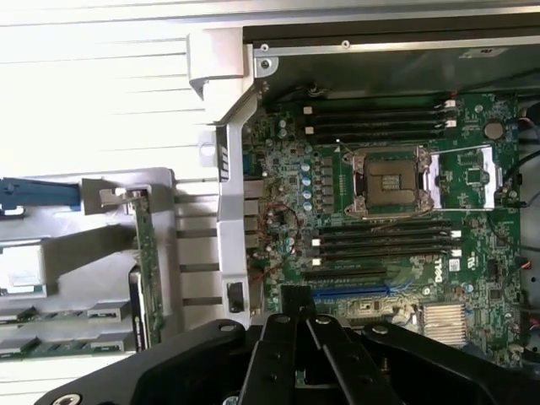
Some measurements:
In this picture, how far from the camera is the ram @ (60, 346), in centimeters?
37 centimeters
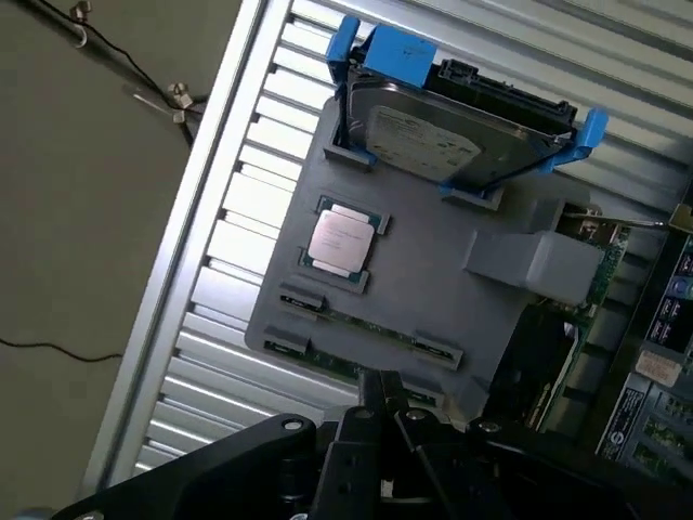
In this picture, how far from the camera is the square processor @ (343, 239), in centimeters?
32 centimeters
